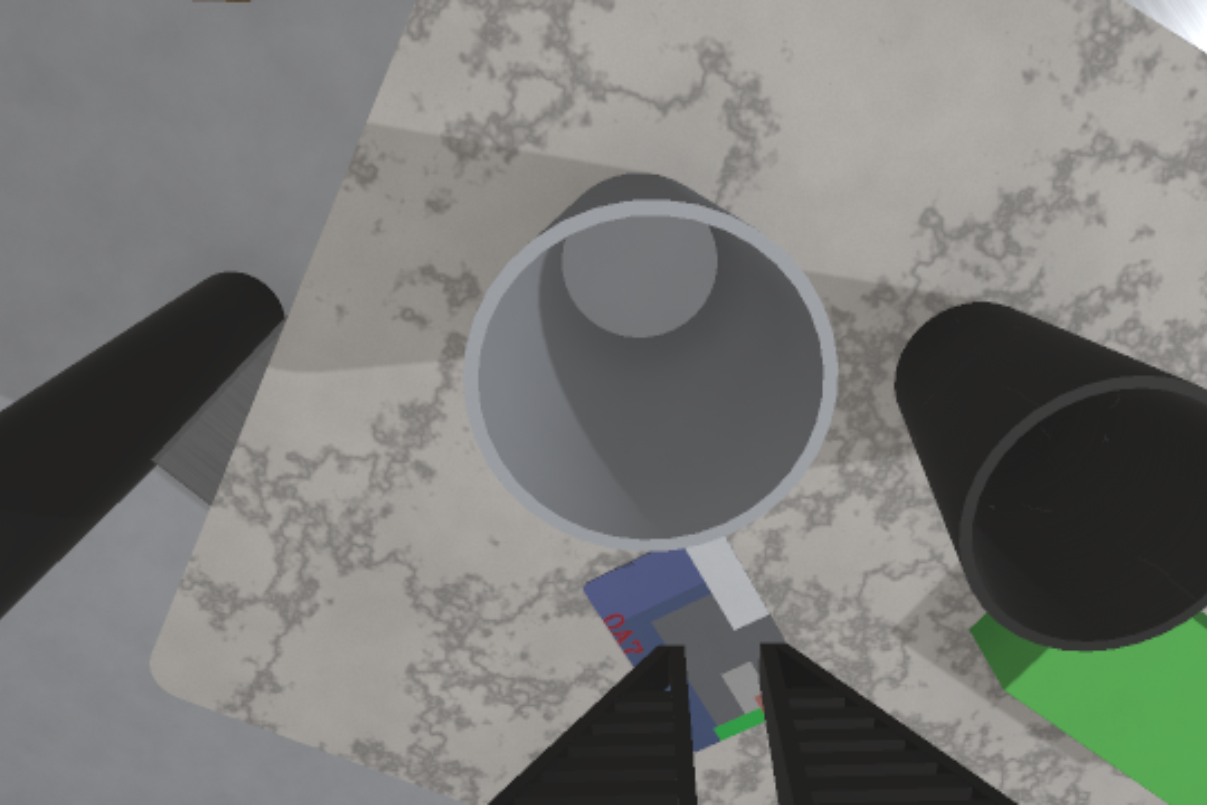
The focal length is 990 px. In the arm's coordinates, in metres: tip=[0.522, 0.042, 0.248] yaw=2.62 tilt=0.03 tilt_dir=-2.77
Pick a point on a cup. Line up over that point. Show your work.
Cup: at (649, 370)
Where the gripper would land: (662, 297)
Offset right in the image ~ -0.005 m
Offset up in the image ~ -0.015 m
Image right, in the arm's axes = (cos(yaw), sin(yaw)) = (cos(2.62), sin(2.62)) = (-0.867, 0.498)
Image up, in the arm's axes = (-sin(yaw), cos(yaw)) = (-0.498, -0.867)
Move = offset right * image right + offset up * image up = -0.005 * (-0.867, 0.498) + (-0.015) * (-0.498, -0.867) = (0.012, 0.011) m
New position = tip + move = (0.522, 0.042) + (0.012, 0.011) = (0.534, 0.053) m
Distance to move = sqrt(0.012**2 + 0.011**2) = 0.016 m
Lined up before moving (within 0.02 m)? 0.016 < 0.02, so yes
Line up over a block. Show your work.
Block: at (1161, 705)
Where the gripper would land: (662, 297)
Offset right in the image ~ 0.166 m
Offset up in the image ~ -0.138 m
Image right, in the arm's axes = (cos(yaw), sin(yaw)) = (cos(2.62), sin(2.62)) = (-0.867, 0.498)
Image up, in the arm's axes = (-sin(yaw), cos(yaw)) = (-0.498, -0.867)
Move = offset right * image right + offset up * image up = 0.166 * (-0.867, 0.498) + (-0.138) * (-0.498, -0.867) = (-0.075, 0.202) m
New position = tip + move = (0.522, 0.042) + (-0.075, 0.202) = (0.447, 0.244) m
Distance to move = sqrt((-0.075)**2 + 0.202**2) = 0.215 m
Lined up before moving (within 0.02 m)? 0.215 >= 0.02, so no
